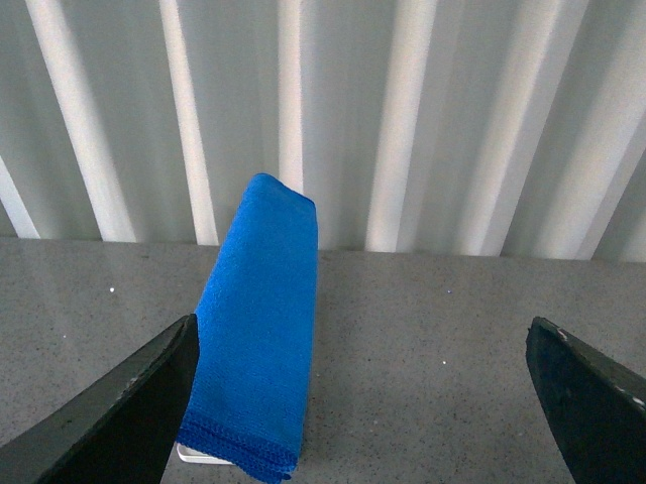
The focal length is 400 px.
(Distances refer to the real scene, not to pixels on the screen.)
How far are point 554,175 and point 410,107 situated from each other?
10.48 inches

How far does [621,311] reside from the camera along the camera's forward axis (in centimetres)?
56.6

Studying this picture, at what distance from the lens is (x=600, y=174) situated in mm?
588

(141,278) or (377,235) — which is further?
(377,235)

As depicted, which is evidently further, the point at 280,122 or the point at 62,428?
the point at 280,122

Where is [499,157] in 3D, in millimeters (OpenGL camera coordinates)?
(260, 133, -590)

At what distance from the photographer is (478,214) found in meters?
0.644

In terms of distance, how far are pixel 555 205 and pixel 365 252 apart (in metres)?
0.316

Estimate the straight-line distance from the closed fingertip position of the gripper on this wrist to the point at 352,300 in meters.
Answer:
0.467

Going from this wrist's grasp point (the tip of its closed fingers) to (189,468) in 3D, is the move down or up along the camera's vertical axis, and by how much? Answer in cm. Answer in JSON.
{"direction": "down", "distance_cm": 17.5}

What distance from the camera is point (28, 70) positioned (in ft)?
1.795

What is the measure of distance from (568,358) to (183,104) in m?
0.556

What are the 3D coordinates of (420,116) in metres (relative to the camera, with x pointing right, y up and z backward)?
(0.136, 0.183, -0.560)

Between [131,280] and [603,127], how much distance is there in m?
0.704

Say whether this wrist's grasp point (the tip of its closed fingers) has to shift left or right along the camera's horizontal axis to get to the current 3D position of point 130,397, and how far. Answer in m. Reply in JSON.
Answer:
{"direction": "left", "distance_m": 0.043}

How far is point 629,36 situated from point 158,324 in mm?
696

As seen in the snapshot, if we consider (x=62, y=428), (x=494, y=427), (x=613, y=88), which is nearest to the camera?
(x=62, y=428)

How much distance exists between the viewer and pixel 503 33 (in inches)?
20.19

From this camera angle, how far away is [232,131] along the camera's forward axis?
0.586 m

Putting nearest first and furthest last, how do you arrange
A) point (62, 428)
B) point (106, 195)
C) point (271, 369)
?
point (62, 428), point (271, 369), point (106, 195)

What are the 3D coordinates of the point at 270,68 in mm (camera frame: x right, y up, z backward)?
(-70, 241, -536)

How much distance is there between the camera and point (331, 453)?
372 mm

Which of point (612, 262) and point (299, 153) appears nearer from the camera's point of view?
point (299, 153)

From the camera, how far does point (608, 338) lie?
51.6 centimetres

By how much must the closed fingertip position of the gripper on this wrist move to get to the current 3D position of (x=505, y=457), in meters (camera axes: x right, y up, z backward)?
(0.162, -0.175, -0.271)

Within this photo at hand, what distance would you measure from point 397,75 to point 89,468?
55.3 centimetres

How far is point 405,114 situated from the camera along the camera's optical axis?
21.75 inches
